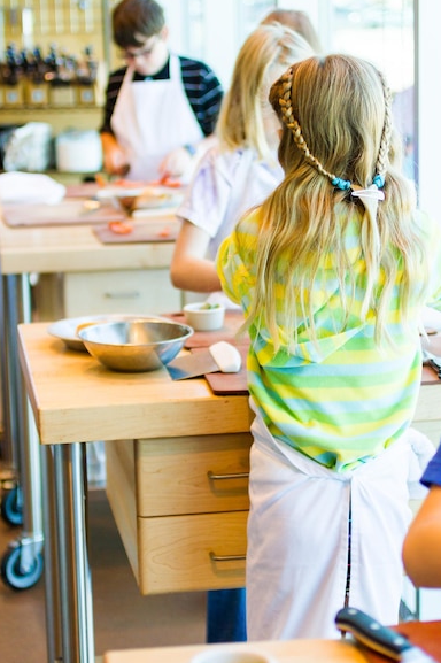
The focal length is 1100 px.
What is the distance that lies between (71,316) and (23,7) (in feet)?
14.6

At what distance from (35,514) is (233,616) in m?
0.91

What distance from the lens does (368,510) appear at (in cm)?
180

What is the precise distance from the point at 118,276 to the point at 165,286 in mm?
142

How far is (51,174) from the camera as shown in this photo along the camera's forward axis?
7087 mm

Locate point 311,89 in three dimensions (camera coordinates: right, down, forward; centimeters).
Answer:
(15, -39, 175)

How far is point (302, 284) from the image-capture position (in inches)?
68.9

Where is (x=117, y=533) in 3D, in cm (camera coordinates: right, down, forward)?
(-32, 64, 346)

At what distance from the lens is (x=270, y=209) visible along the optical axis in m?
1.81

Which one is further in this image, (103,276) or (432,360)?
(103,276)

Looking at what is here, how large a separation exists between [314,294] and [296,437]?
0.77 feet

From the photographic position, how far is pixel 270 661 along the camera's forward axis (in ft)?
2.95

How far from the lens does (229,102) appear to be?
2.56 metres

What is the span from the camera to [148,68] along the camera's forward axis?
450 cm

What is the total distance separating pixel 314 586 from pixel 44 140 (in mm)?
5459

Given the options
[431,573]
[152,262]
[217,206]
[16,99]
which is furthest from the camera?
[16,99]

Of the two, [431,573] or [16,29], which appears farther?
[16,29]

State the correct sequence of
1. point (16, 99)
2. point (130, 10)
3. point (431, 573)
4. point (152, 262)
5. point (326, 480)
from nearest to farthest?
point (431, 573)
point (326, 480)
point (152, 262)
point (130, 10)
point (16, 99)

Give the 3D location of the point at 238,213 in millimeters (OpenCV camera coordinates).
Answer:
(43, -284, 2640)

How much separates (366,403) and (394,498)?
0.17 m

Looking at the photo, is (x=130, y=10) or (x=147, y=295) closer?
(x=147, y=295)

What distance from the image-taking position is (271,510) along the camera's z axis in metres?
1.81

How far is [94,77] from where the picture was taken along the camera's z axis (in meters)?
6.96
